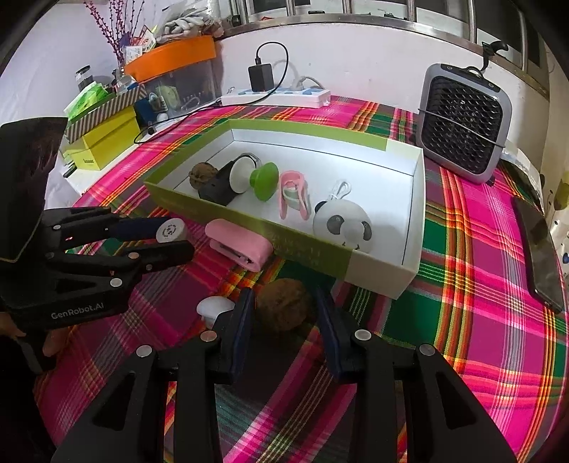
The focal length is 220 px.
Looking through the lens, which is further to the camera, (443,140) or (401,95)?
(401,95)

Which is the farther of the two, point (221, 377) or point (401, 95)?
point (401, 95)

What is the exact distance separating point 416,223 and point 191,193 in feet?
0.687

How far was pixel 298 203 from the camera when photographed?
0.167 meters

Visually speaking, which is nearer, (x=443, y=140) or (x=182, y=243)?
(x=182, y=243)

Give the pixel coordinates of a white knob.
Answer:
(213, 307)

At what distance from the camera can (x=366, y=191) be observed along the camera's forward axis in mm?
187

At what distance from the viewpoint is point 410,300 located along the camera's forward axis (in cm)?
11.9

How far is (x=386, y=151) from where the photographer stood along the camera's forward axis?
192 mm

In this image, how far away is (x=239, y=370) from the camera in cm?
7.1

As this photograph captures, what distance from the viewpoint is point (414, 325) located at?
109 mm

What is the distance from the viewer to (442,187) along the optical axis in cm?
18.9

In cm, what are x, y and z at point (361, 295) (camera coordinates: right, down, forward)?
(4.9, 3.5, 12.6)

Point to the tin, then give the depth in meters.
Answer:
[171,230], 0.156 meters

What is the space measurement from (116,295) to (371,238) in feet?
0.491

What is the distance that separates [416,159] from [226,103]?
45.3cm

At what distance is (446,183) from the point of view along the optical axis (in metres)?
0.192

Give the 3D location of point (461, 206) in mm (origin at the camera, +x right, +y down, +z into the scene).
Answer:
(182, -33, 165)

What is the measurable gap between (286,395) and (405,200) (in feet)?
0.589

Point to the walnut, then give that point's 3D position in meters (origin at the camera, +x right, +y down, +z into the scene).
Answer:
(283, 307), at (0.000, 0.034, 0.105)
